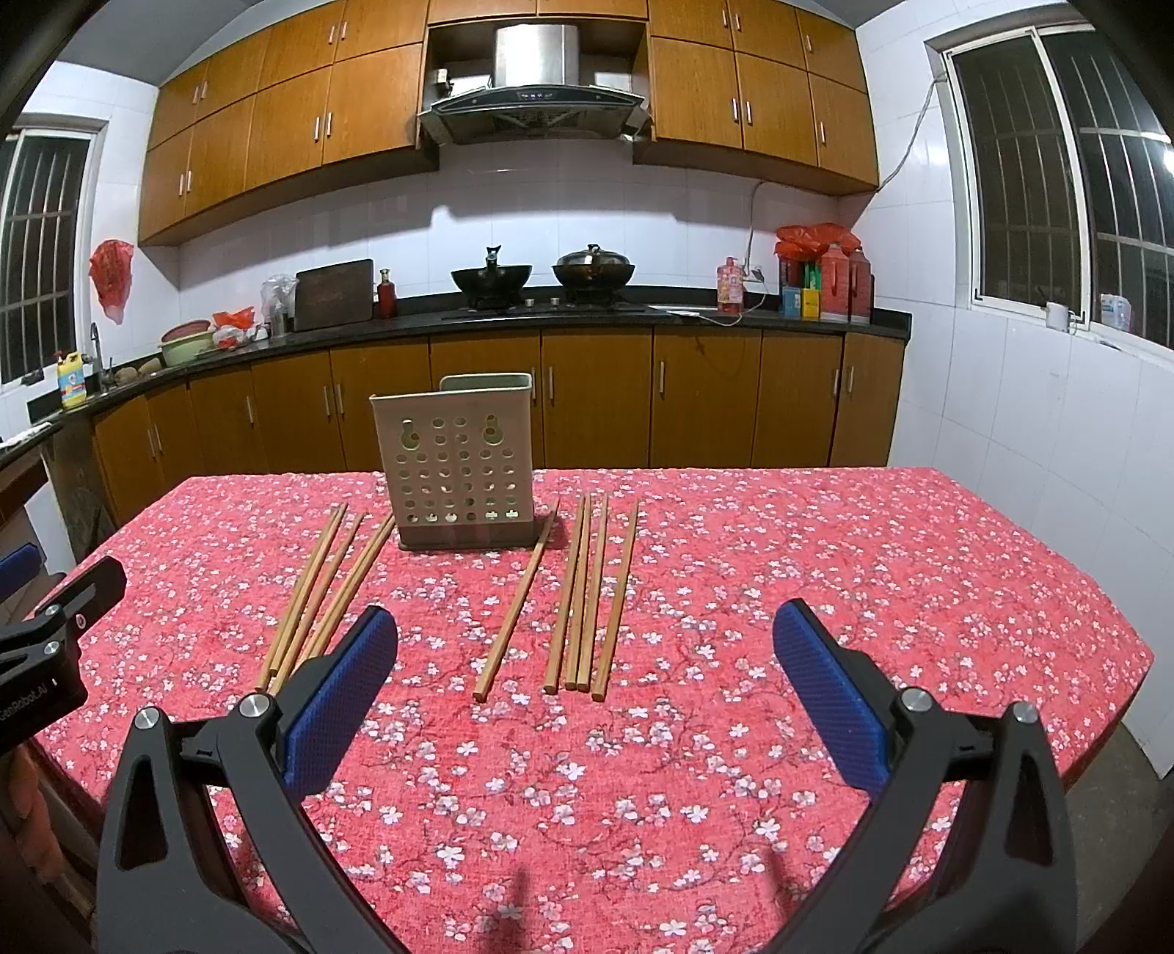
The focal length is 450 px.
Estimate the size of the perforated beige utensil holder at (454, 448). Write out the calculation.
Actual span ~ 15.5 cm
Edge pixels: (451, 376), (457, 548)
Apparent span = sqrt((457 - 451)**2 + (548 - 376)**2) = 172 px
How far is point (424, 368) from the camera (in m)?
1.424
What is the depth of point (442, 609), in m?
0.311
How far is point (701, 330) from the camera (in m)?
1.466
